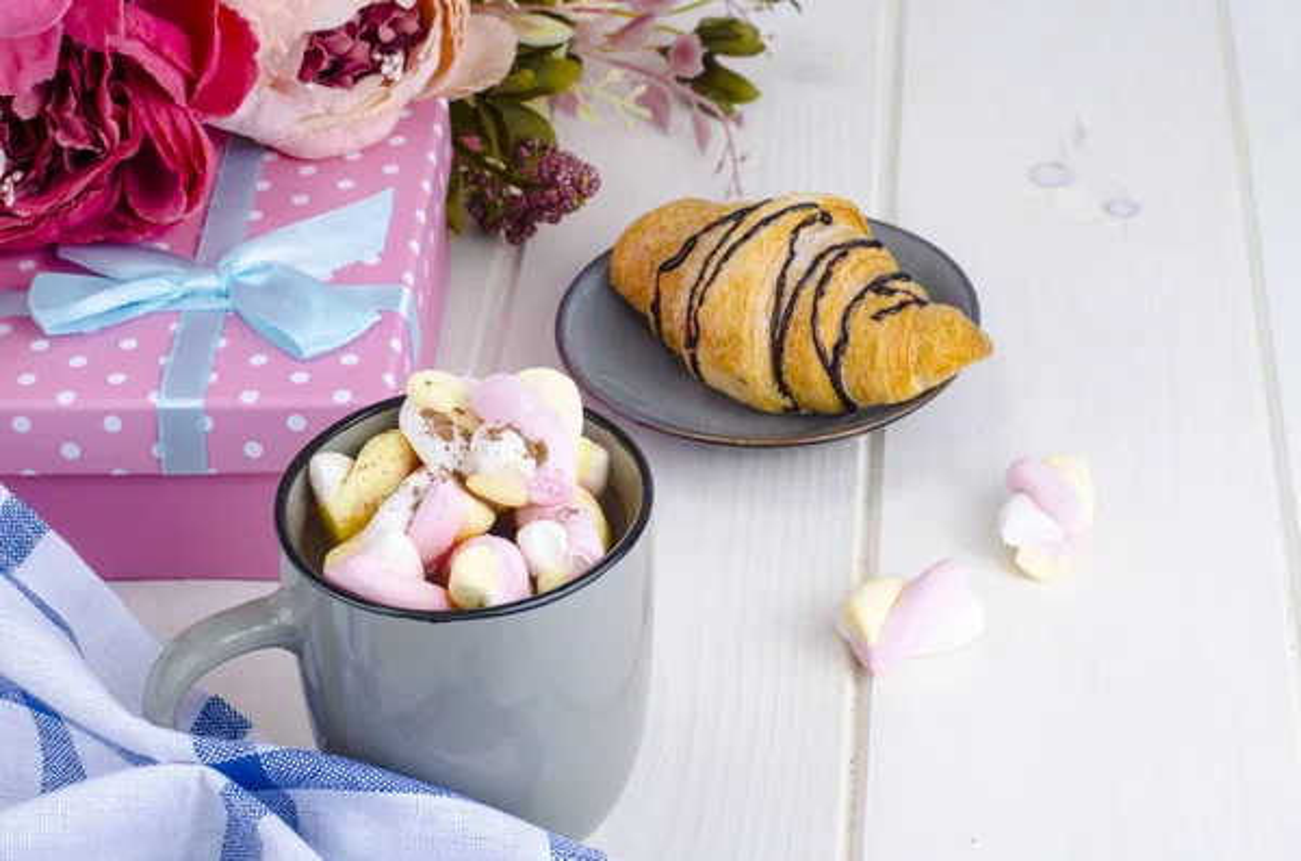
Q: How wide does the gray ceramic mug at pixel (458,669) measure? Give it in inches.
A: roughly 4.3in
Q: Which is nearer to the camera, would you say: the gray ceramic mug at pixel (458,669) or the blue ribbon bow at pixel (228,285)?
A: the gray ceramic mug
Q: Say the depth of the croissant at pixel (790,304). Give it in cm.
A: roughly 76.0cm
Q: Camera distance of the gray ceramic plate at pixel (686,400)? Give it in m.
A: roughly 0.781m
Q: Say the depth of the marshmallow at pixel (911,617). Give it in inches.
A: roughly 27.0in
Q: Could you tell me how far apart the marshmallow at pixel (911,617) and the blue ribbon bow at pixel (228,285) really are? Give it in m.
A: roughly 0.219m
